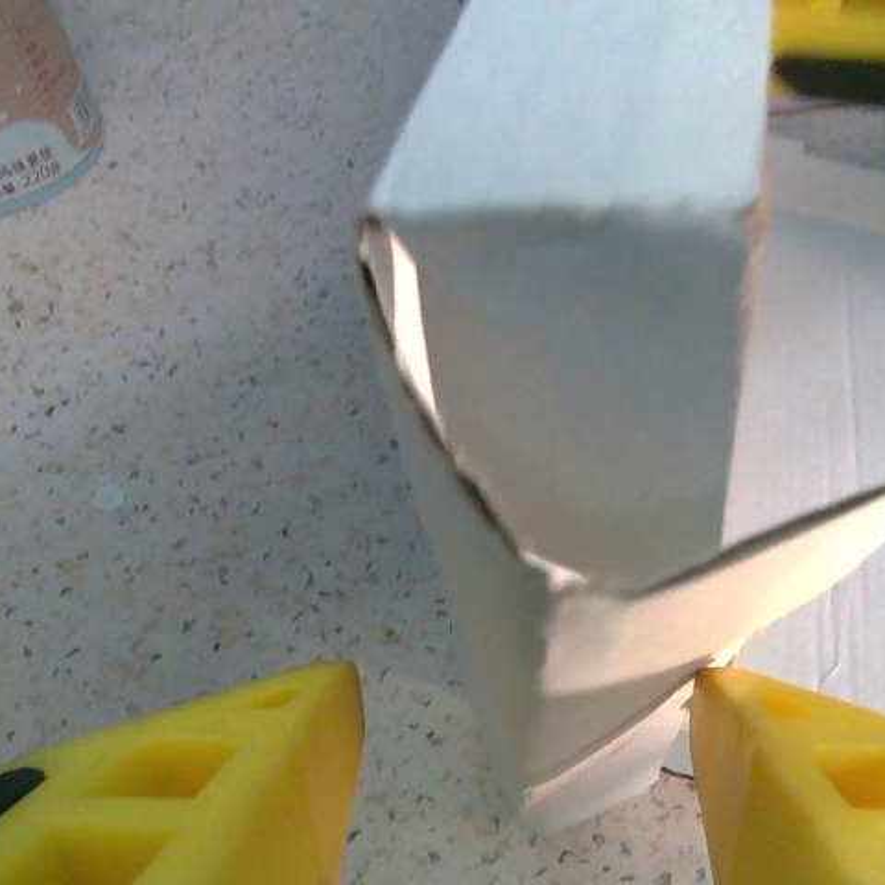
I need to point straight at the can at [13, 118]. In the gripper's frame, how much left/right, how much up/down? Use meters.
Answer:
It's 0.148m left and 0.063m up.
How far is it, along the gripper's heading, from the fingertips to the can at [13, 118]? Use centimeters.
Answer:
Still 15.3cm.
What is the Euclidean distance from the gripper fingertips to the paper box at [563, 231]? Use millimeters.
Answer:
That's about 66mm.
